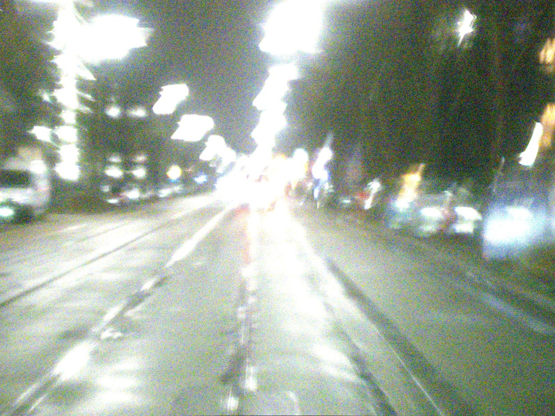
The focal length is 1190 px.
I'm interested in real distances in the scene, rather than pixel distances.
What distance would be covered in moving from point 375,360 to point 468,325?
3.21 metres

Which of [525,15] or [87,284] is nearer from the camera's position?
[87,284]

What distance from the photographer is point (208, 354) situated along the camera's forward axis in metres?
10.5

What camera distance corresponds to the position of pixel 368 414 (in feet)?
26.3

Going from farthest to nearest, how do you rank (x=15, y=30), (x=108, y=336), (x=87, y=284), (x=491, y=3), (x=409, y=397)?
(x=15, y=30), (x=491, y=3), (x=87, y=284), (x=108, y=336), (x=409, y=397)

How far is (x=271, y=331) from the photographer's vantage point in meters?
12.0

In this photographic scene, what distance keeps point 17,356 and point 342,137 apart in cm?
6424

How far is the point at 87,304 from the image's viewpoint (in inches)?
572

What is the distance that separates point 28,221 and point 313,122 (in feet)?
105

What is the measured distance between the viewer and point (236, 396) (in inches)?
332

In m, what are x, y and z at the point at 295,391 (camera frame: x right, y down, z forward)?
(0.13, 1.34, 8.72)

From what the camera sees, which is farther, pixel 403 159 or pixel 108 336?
pixel 403 159

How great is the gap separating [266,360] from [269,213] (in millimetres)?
53414

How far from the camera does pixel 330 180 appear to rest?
2929 inches

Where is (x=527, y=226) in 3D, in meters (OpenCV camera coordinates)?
(4.92, 0.37, 23.46)

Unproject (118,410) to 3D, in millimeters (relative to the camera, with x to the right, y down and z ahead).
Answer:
(-1083, 1375, 8113)

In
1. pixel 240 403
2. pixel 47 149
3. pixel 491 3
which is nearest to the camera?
pixel 240 403

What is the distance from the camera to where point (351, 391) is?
349 inches

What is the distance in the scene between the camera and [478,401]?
8.52 m

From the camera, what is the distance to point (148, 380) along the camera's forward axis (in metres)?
8.96

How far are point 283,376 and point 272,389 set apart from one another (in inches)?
25.9

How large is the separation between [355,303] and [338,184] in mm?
59831
